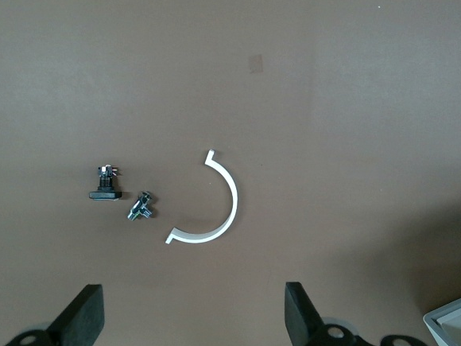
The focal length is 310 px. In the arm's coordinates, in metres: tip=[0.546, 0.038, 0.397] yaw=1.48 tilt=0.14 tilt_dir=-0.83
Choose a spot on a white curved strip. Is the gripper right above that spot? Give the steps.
White curved strip: at (176, 234)
Going straight down, the gripper lands at: (230, 165)
Offset right in the picture ≈ -0.102 m
Offset up in the picture ≈ -0.127 m
Picture right, in the arm's axes = (cos(yaw), sin(yaw)) = (cos(1.48), sin(1.48)) = (0.091, 0.996)
Picture up, in the arm's axes = (-sin(yaw), cos(yaw)) = (-0.996, 0.091)
Move = offset right × picture right + offset up × picture up = -0.102 × (0.091, 0.996) + (-0.127) × (-0.996, 0.091) = (0.117, -0.113) m
New position = tip + move = (0.546, 0.038) + (0.117, -0.113) = (0.663, -0.075) m
Distance to move = √(0.117² + (-0.113)²) = 0.163 m
Lined up (within 0.02 m)? 0.163 ≥ 0.02, so no
